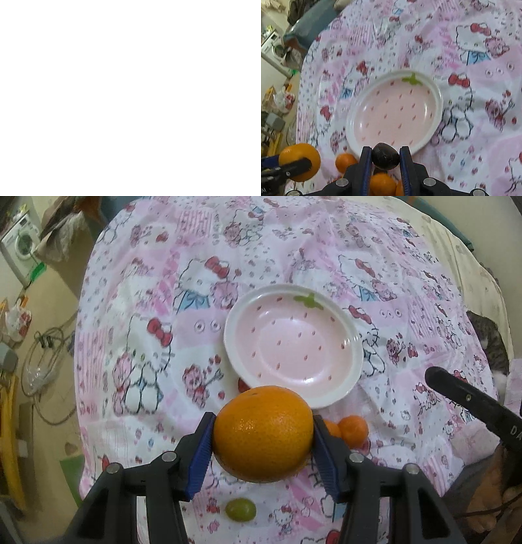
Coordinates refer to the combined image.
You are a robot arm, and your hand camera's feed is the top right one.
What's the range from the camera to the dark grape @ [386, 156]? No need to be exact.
about 11 cm
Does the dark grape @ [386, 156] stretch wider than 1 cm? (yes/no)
yes
